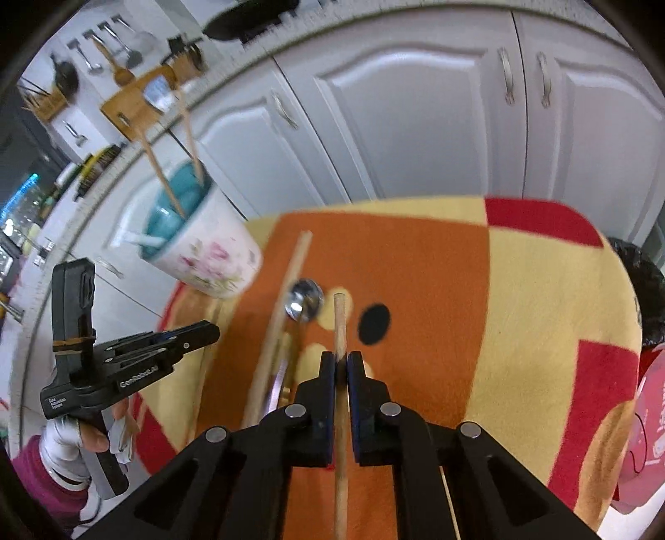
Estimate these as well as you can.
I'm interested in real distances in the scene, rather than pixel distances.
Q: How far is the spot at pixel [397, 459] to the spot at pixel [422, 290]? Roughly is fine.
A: 159 mm
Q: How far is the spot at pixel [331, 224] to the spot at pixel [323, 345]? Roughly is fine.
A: 144 mm
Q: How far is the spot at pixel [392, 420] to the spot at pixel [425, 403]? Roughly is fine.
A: 102 mm
